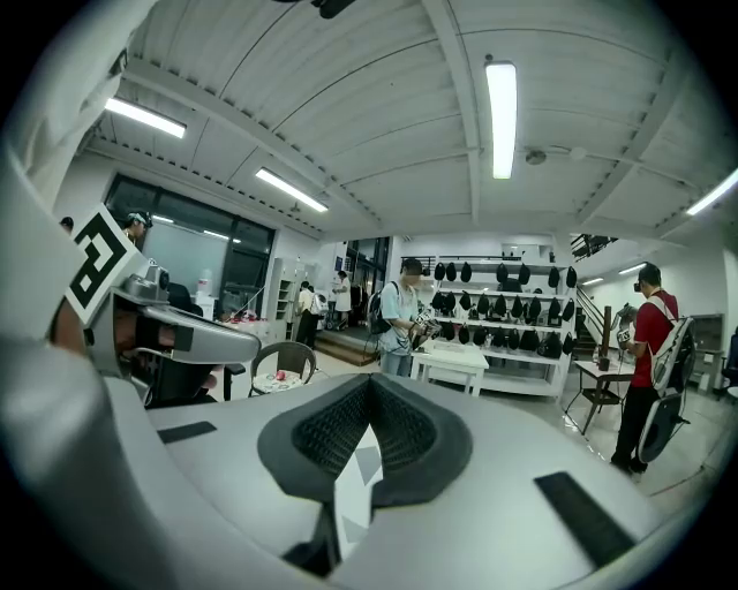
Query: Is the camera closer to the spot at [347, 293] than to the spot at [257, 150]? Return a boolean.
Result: false
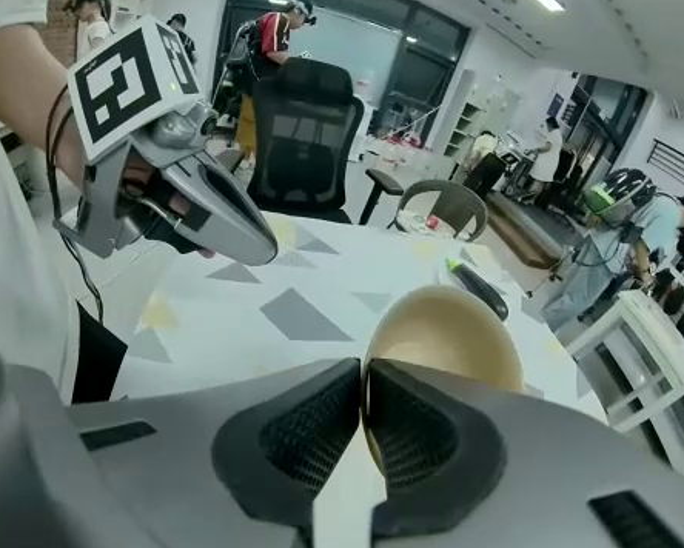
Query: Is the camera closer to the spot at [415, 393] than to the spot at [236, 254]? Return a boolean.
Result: true
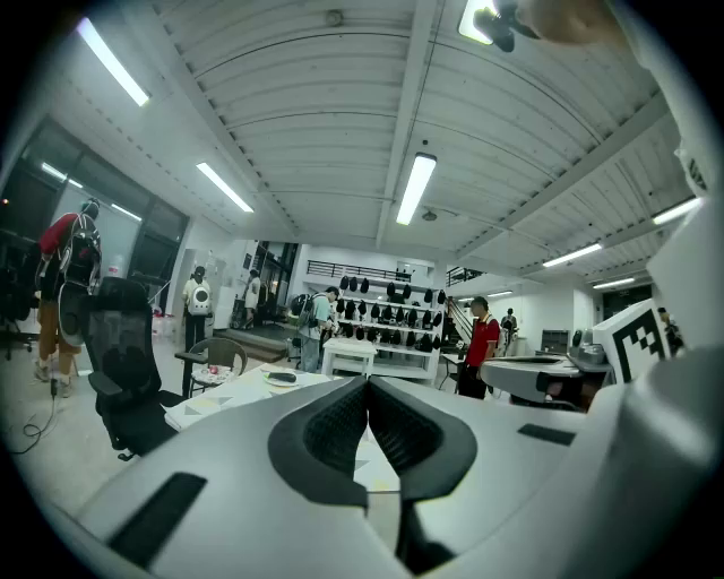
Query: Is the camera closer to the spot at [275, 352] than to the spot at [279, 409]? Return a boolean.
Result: false
